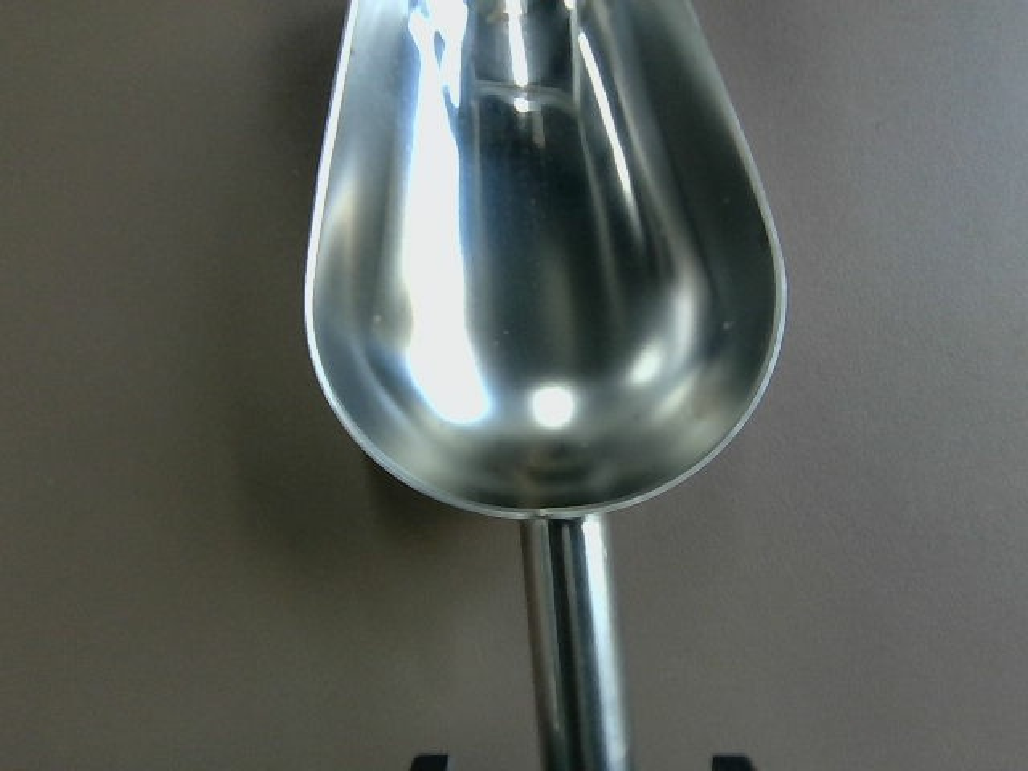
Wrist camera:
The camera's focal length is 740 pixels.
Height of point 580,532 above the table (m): 0.038
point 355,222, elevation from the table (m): 0.033
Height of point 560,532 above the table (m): 0.041
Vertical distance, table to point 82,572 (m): 0.000
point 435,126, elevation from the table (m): 0.022
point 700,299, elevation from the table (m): 0.030
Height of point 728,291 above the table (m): 0.033
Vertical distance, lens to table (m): 0.190
